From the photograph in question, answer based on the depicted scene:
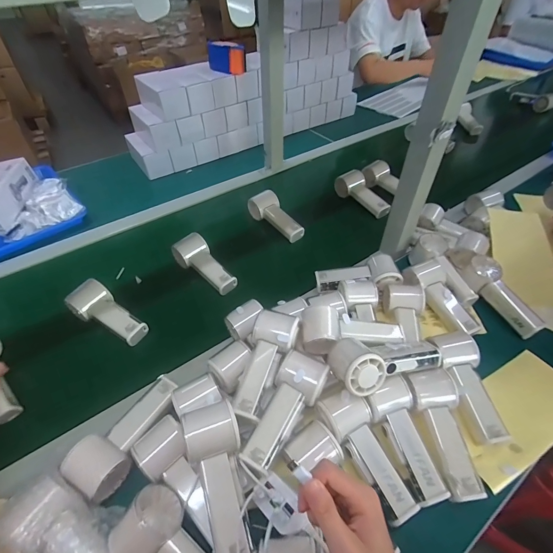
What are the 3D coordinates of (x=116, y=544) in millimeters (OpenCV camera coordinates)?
(-160, 267, 316)

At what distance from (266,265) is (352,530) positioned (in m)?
0.566

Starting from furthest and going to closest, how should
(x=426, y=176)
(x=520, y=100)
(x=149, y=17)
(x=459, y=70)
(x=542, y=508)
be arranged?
(x=520, y=100) → (x=542, y=508) → (x=426, y=176) → (x=459, y=70) → (x=149, y=17)

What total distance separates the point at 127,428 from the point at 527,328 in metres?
0.619

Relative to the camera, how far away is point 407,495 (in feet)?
1.209

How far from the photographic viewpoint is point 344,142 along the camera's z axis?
3.229 ft

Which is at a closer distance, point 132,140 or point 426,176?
point 426,176

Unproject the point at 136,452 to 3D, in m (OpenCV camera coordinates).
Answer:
(-0.166, 0.209, 0.376)

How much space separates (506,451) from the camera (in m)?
0.430

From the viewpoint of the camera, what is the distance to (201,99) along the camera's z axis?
2.736 ft

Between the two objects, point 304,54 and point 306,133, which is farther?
point 306,133

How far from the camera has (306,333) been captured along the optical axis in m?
0.458

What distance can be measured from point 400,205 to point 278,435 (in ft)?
1.434

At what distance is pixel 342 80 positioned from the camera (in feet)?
3.515

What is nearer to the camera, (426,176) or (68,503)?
(68,503)

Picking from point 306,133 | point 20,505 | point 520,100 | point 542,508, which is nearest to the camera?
point 20,505

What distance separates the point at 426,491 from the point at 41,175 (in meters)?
1.110

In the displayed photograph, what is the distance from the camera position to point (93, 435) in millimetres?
403

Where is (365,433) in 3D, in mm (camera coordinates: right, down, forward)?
(114, 201, 407)

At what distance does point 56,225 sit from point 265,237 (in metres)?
0.487

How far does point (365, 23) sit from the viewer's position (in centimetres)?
135.7

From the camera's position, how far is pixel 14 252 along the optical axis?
2.300ft

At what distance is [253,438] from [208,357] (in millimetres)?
136
